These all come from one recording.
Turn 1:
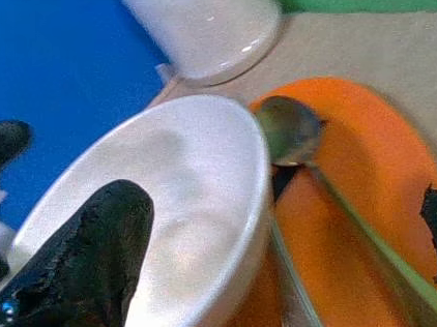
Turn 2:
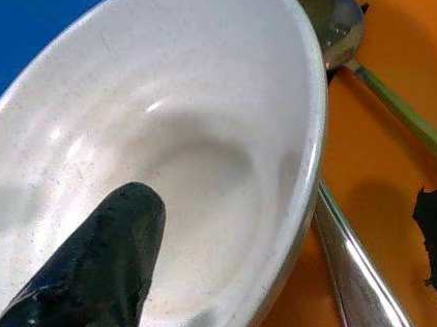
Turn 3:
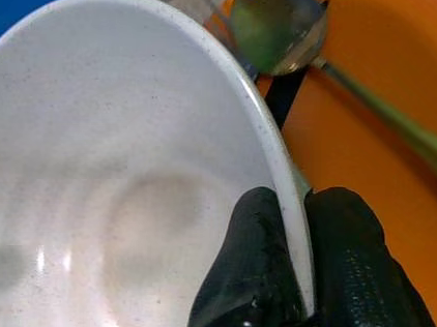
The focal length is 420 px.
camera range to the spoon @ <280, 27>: 18.4 cm
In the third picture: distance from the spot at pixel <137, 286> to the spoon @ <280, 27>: 12.2 cm
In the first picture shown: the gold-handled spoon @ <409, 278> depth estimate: 17.0 cm
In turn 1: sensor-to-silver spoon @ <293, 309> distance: 19.3 cm
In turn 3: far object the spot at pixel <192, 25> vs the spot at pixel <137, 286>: the spot at pixel <137, 286>
